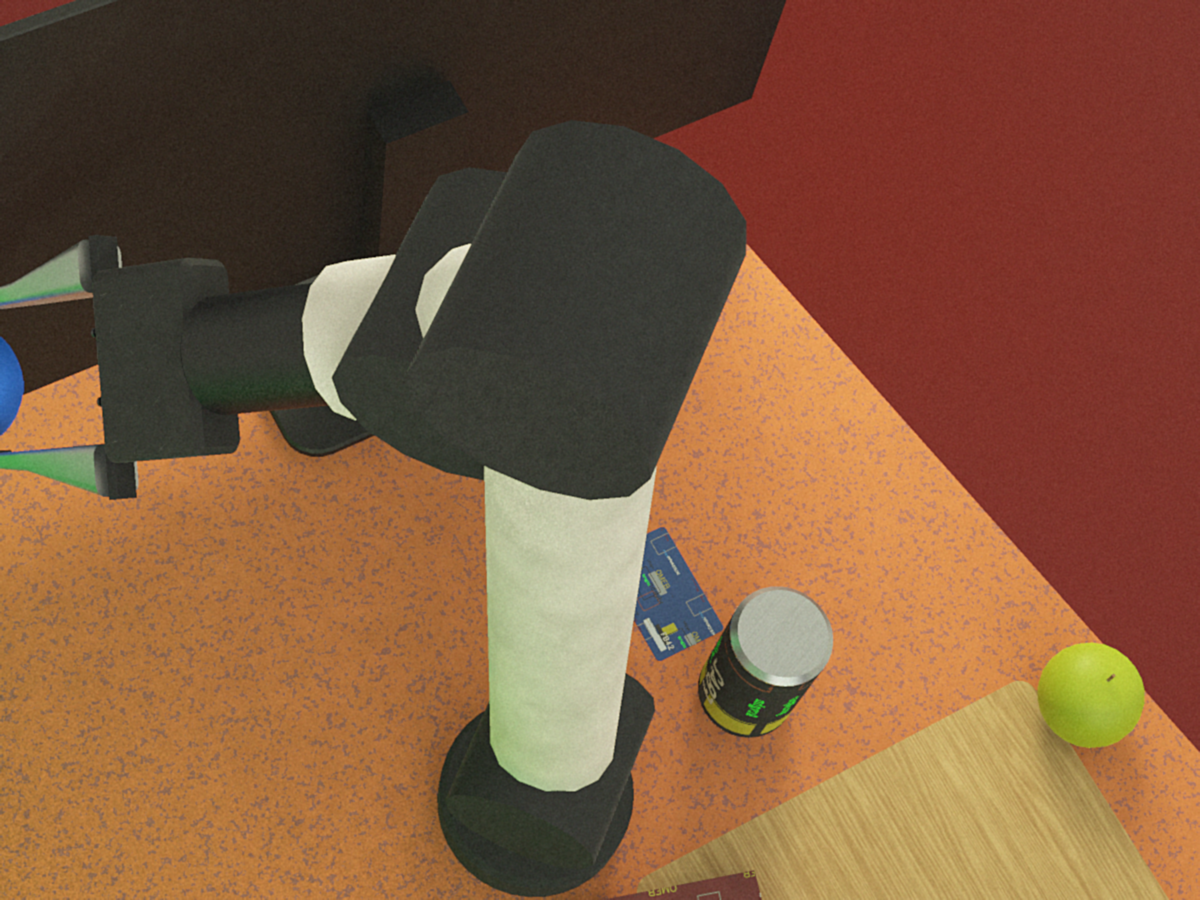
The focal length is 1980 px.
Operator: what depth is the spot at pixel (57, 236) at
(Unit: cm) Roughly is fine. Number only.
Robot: 112
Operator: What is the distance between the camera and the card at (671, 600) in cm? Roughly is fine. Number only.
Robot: 137
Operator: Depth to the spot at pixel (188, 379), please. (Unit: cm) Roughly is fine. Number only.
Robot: 94
